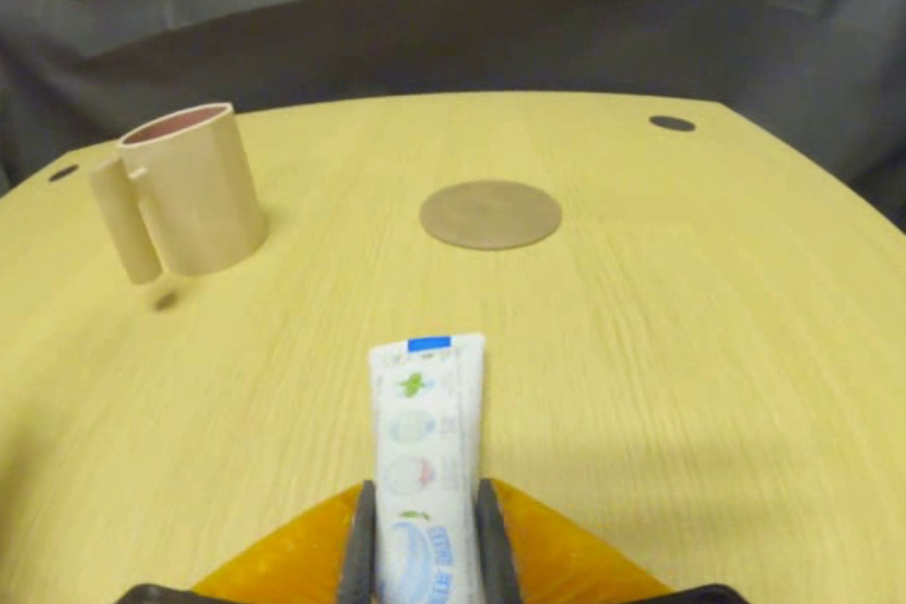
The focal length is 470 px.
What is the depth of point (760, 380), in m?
0.18
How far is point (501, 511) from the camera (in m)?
0.12
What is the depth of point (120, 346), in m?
0.22
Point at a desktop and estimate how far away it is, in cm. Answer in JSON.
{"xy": [743, 367], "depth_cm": 18.3}
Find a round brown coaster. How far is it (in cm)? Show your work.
Position in the image: (492, 214)
Edges: (419, 215), (562, 215)
Apparent size = 562 - 419 = 143 px
Physical size ≈ 9.3 cm
Depth = focal length * physical size / apparent size = 470 * 9.3 / 143 = 30.6 cm
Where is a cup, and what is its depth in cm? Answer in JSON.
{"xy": [190, 189], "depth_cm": 23.7}
